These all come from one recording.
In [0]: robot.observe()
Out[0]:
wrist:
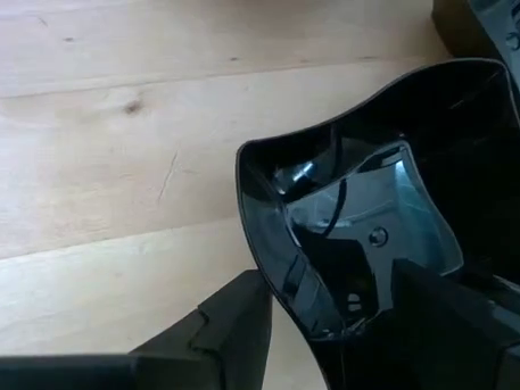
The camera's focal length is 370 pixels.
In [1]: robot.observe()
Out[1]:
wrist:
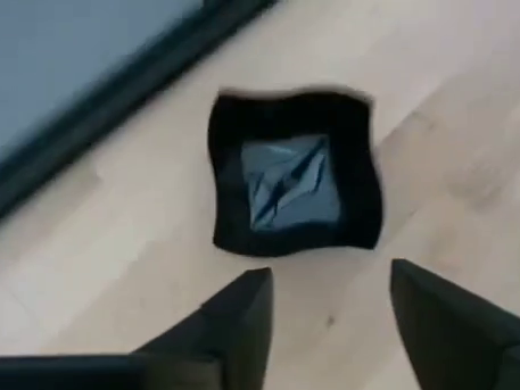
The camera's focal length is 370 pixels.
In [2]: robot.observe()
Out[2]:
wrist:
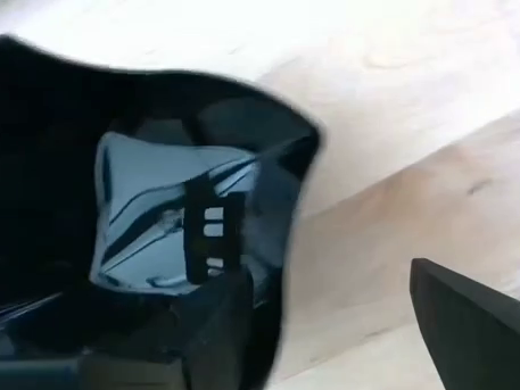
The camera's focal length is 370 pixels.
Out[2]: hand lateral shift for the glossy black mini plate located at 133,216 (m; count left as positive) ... +0.062
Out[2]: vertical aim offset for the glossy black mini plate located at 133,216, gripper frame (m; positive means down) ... -0.013
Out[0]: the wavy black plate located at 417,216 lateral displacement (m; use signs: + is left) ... -0.033
